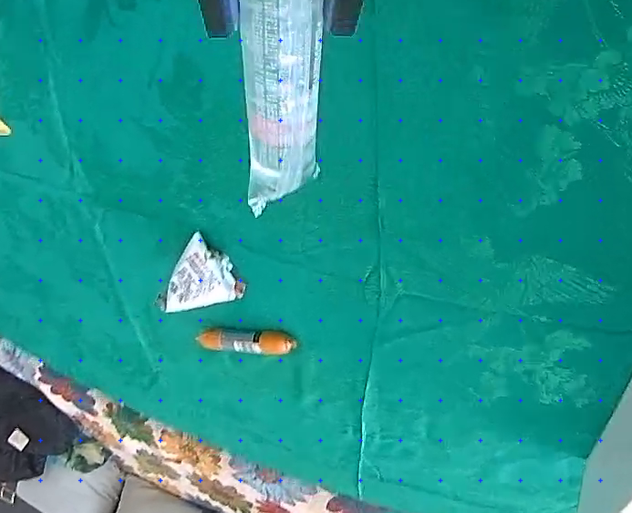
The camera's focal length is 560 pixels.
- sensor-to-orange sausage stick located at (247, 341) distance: 17 in
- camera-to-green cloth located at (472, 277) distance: 12 in
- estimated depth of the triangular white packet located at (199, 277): 15 in
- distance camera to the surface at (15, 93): 14 in
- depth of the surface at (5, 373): 49 in
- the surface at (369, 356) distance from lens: 16 in
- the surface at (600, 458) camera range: 13 in
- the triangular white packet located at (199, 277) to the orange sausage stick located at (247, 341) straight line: 3 in
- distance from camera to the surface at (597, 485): 13 in
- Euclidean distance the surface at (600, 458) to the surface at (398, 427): 7 in
